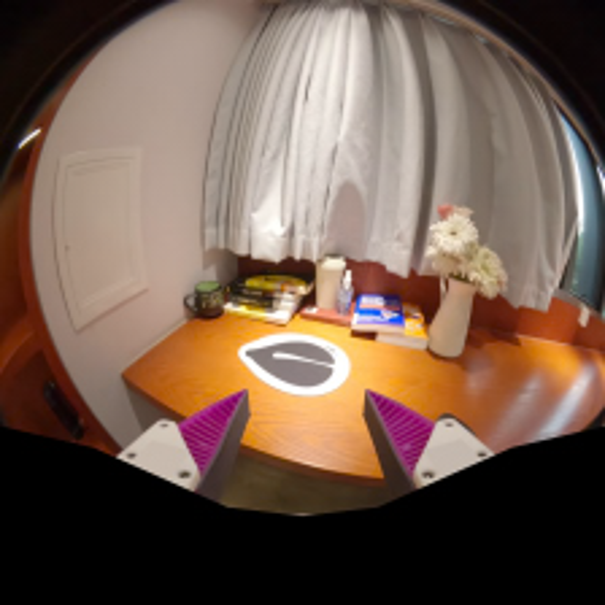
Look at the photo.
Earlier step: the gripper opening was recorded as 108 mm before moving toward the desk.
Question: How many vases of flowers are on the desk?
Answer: One

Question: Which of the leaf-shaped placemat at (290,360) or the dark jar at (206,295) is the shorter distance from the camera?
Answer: leaf-shaped placemat

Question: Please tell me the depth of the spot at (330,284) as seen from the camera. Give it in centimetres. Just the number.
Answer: 69.9

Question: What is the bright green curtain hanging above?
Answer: The curtain is light grey, and it hangs above the desk.

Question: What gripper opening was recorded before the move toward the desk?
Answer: The recorded gripper opening was 108 mm.

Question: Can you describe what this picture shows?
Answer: A gripper with two purple-lined fingers faces a wooden desk that holds a leaf-patterned mat, a dark mug, books, a small bottle and a vase of flowers, with a curtain behind.

